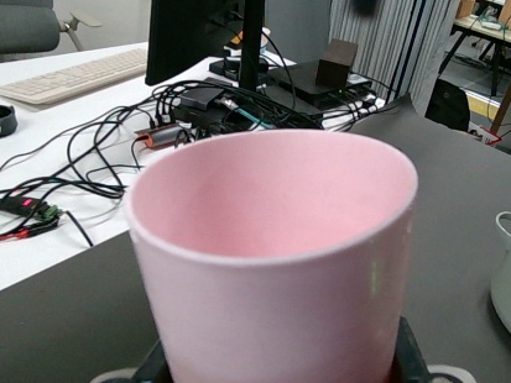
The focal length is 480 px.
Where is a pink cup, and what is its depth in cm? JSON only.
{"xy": [272, 235], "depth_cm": 15.4}
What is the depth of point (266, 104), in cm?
104.5
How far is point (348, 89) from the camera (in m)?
1.28
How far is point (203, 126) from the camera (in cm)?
97.5
